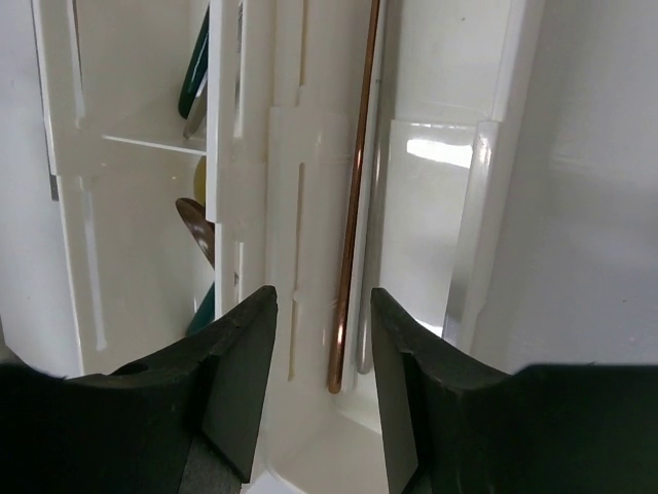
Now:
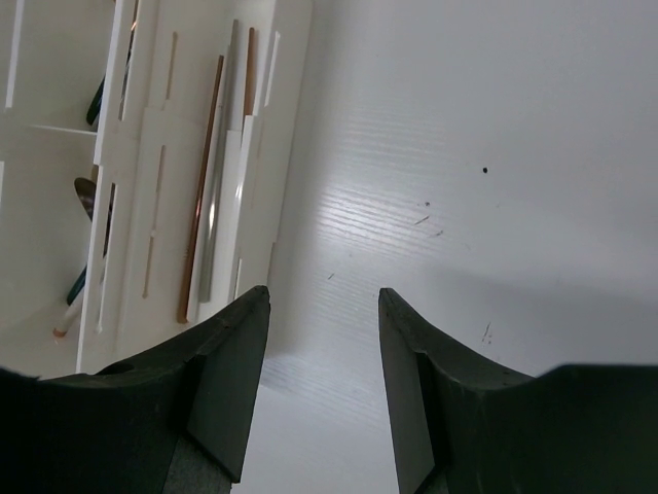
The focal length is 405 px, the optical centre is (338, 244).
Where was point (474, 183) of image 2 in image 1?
out of view
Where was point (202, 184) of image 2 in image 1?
[353, 206]
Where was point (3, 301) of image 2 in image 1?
[118, 356]
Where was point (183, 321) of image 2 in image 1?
[336, 391]
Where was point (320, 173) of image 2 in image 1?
[573, 193]
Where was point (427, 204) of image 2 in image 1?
out of view
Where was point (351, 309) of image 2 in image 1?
hidden
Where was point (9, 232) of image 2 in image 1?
[111, 276]
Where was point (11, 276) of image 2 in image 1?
[122, 326]
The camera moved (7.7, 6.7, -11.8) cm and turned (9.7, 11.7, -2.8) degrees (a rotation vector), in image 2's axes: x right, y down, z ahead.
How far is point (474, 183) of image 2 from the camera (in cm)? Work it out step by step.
Match in image 1: out of view, so can't triangulate
Estimated depth ≈ 26.6 cm
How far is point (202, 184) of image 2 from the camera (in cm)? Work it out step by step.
Match in image 1: (353, 206)
Lens distortion: small
Without the rotation = (353, 206) rotated by (-9.7, -11.7, 2.8) degrees = (270, 274)
Parallax in y = 274 − 184 = 90 px
Pixels from centre = 274 − 244 = 30 px
Depth = (focal length × move down − pixels from centre × move ahead) / parallax = (405 × 6.7 − 30 × (-11.8)) / 90 = (2713.5 − (-354)) / 90 = 3067.5 / 90 = 34.1 cm
